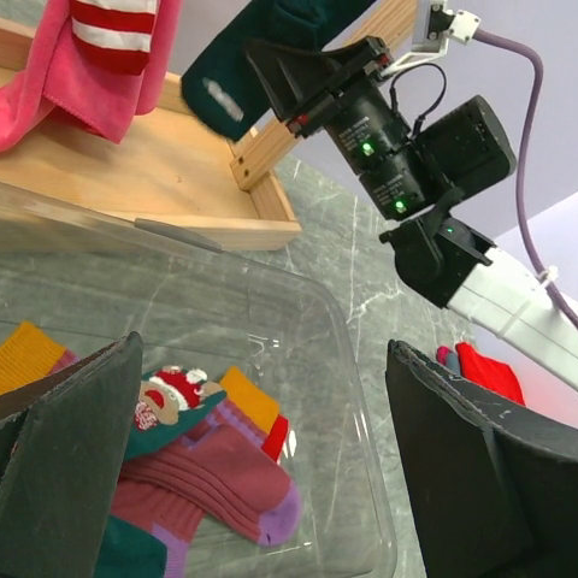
Q: Seen from the camera, to align the gripper with the pink sock at (95, 99), should I move the pink sock at (95, 99) left or right?
A: right
Q: In an image editor, if I drag the dark teal sock at (133, 553) horizontally until it overlaps the gripper, which direction, right or left, do I drag?
A: right
